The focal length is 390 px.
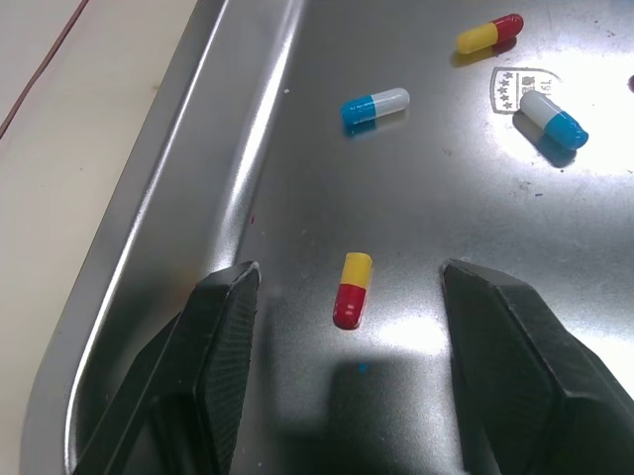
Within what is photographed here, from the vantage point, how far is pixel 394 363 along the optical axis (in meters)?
0.095

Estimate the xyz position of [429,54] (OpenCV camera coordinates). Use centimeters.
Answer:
(3.8, -6.5, 13.4)

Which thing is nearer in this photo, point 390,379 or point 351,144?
point 390,379

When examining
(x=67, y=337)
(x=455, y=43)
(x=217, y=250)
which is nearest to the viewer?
(x=67, y=337)

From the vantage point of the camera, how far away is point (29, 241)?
0.417ft

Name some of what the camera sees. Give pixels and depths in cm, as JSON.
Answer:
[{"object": "red-yellow capsule", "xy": [353, 290], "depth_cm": 10.2}]

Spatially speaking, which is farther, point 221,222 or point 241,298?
point 221,222

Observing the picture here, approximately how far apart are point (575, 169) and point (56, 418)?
141 millimetres

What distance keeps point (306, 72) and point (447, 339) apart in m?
0.103

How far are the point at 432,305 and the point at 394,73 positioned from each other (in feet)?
0.267

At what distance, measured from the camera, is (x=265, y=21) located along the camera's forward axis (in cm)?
14.5

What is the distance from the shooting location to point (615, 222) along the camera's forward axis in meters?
0.100

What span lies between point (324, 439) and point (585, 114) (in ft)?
0.389

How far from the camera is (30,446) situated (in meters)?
0.076

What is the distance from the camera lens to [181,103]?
11.4 centimetres

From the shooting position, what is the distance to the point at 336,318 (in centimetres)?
10.1

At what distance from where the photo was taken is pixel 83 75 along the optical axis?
0.525 feet

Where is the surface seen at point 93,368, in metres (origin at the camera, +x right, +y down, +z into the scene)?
(-0.049, 0.028, 0.084)
